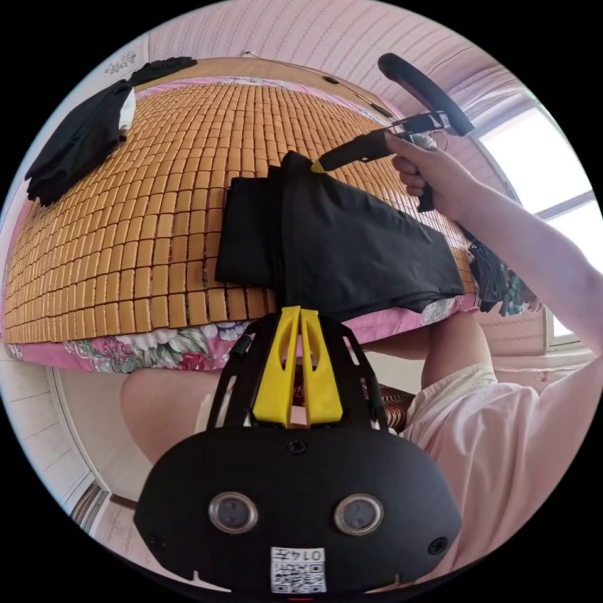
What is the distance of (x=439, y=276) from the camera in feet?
1.104

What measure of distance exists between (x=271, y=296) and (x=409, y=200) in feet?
1.587

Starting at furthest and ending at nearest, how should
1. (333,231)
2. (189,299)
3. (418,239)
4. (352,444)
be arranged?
(418,239)
(333,231)
(189,299)
(352,444)

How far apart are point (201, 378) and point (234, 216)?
217 mm

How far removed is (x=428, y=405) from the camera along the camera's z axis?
0.261 metres

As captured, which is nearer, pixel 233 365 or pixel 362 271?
pixel 233 365

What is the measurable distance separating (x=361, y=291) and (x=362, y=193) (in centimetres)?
16.9

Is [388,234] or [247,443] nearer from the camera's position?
[247,443]

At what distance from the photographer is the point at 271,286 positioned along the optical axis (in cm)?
21.4

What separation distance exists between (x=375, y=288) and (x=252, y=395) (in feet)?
0.779

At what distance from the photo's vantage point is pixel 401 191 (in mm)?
388

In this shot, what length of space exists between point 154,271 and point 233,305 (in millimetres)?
115

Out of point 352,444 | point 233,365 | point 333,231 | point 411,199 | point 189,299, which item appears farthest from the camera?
point 411,199

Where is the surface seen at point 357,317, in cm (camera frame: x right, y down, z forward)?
(8.8, 1.6, 27.4)

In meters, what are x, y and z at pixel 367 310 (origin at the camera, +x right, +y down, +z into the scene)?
(0.099, 0.005, 0.259)

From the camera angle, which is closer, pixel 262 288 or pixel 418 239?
pixel 262 288

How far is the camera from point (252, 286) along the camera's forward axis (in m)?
0.216

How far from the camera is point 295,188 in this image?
0.212 meters

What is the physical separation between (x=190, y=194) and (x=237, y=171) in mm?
88

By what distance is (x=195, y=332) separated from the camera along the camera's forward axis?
19.0 cm

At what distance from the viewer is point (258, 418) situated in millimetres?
59

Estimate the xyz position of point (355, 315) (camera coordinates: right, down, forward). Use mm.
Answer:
(77, 11, 252)

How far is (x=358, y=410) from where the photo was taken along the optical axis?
0.199 ft
